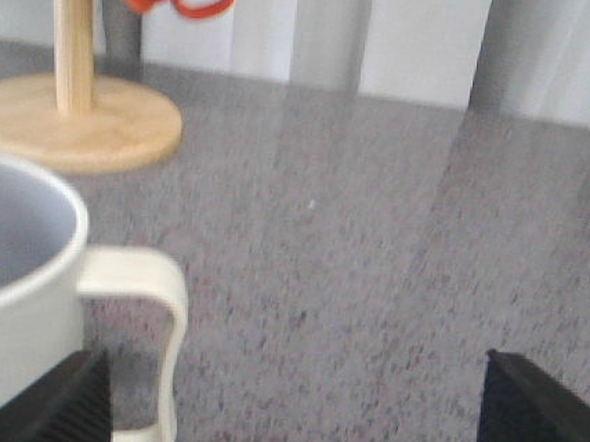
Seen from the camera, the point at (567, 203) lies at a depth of 44.4 centimetres.
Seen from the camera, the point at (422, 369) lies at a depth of 28.2 centimetres.
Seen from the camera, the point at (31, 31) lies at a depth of 56.8 centimetres.
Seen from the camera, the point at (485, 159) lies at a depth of 48.9 centimetres.
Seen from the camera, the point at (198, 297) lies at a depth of 30.4 centimetres.
